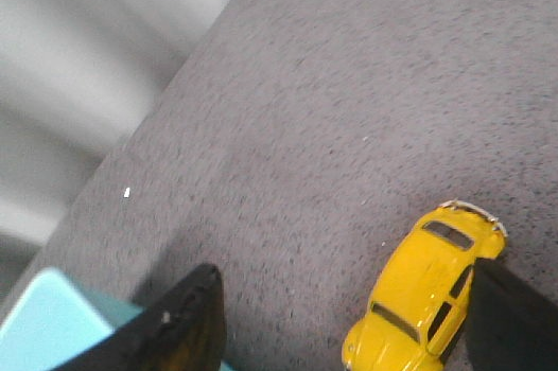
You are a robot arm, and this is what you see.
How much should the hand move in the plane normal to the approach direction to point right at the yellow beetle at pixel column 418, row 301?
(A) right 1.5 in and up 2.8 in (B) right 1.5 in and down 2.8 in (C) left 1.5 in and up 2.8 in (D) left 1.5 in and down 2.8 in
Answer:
(B)
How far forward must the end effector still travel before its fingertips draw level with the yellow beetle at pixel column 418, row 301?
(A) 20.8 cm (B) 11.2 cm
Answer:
(B)
